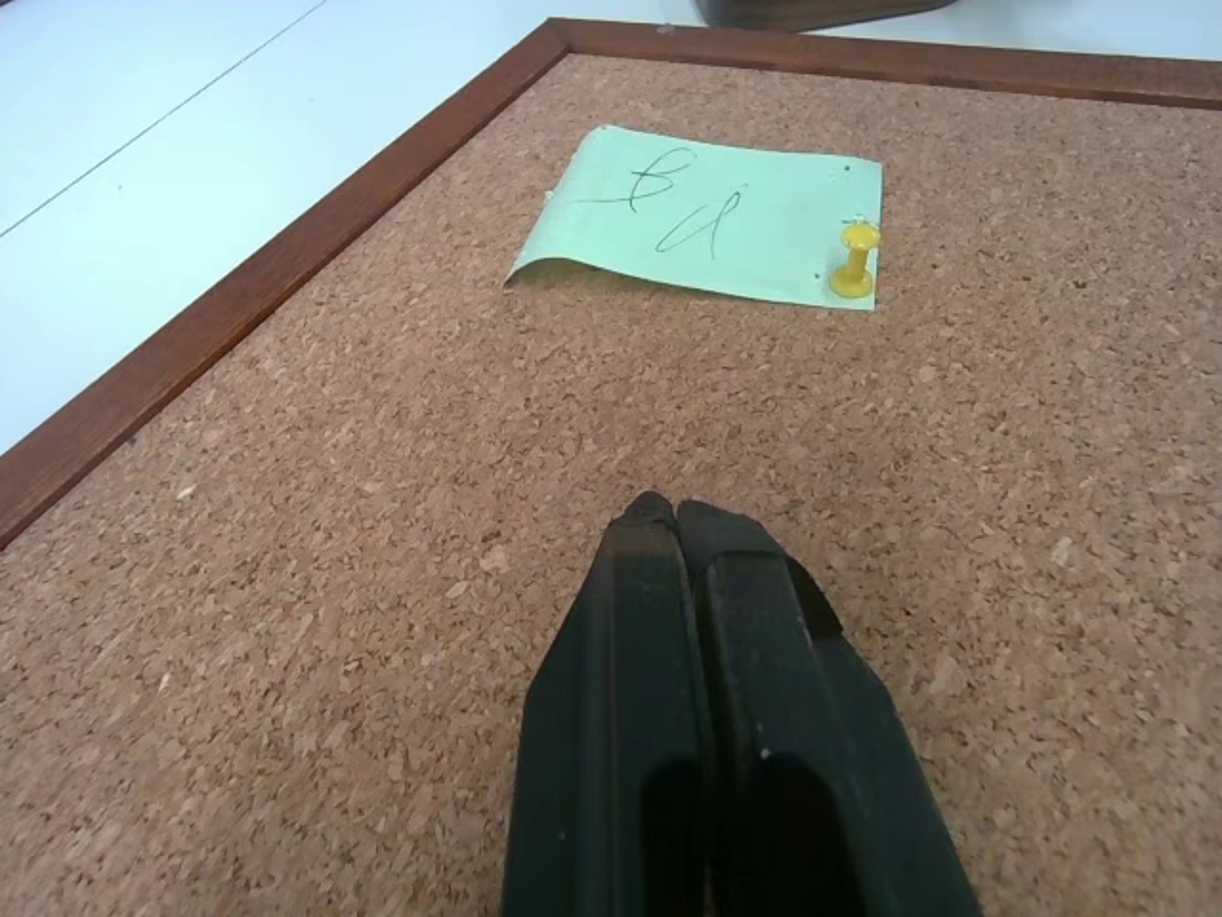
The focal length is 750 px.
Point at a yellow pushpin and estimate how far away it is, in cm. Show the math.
Position in the image: (850, 277)
Edge pixels: (850, 296), (860, 222)
Span in pixels = √((860 − 850)² + (296 − 222)²) = 75 px
True span ≈ 1.3 cm
Depth = focal length × true span / span in pixels = 750 × 1.3 / 75 = 13.0 cm
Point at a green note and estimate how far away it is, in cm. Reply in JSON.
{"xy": [736, 220], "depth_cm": 15.4}
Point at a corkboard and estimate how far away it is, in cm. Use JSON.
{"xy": [277, 629], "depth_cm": 10.6}
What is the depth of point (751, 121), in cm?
18.0
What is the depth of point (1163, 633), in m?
0.089
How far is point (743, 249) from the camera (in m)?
0.147
